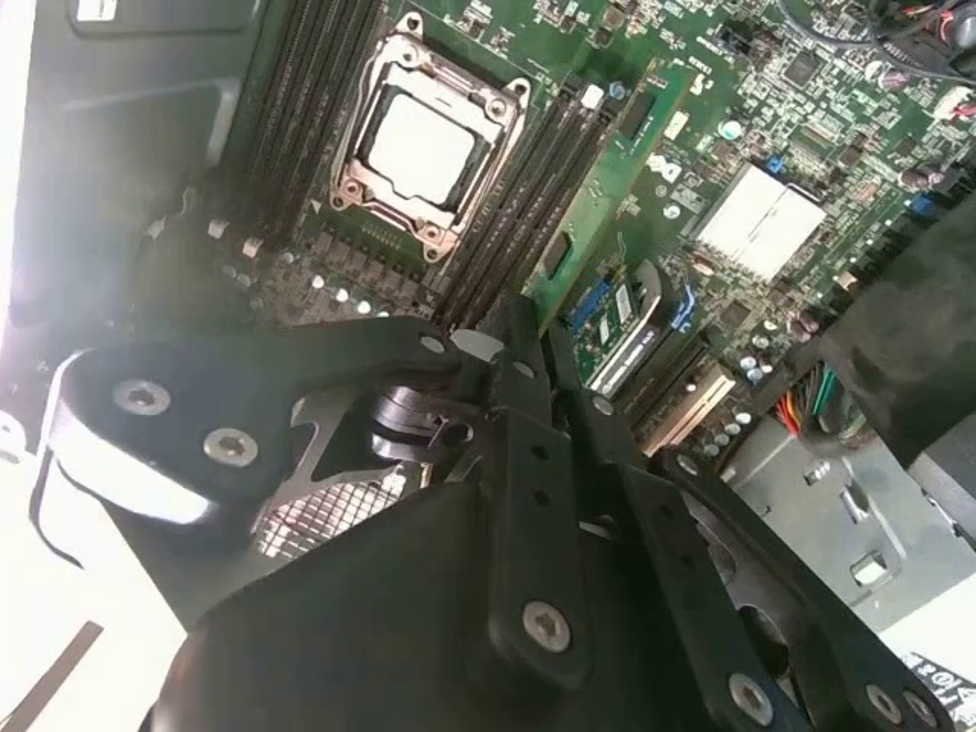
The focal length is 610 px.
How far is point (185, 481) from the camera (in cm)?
6.8
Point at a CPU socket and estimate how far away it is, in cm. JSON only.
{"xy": [432, 136], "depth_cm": 28.8}
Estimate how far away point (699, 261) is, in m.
0.31
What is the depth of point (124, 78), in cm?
21.4
